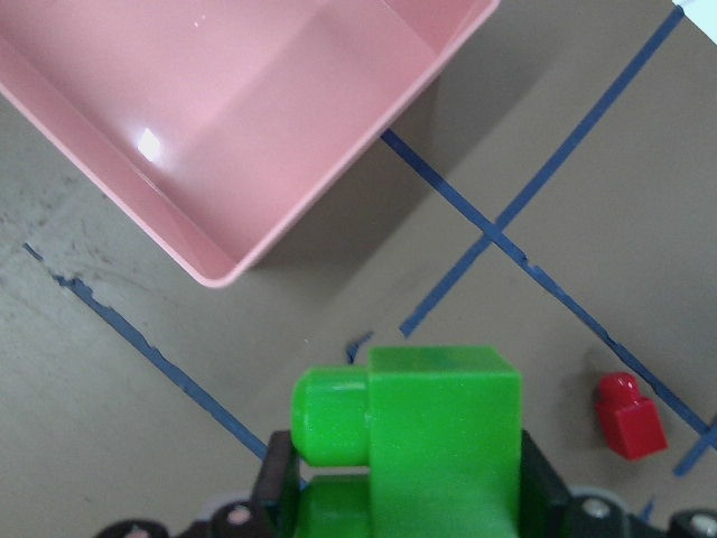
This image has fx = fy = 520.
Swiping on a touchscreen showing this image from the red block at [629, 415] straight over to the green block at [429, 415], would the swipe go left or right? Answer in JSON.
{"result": "left"}
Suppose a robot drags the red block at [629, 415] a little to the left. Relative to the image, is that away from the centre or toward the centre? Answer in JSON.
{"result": "toward the centre"}
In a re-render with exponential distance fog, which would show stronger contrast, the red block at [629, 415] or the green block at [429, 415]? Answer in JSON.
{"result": "the green block"}
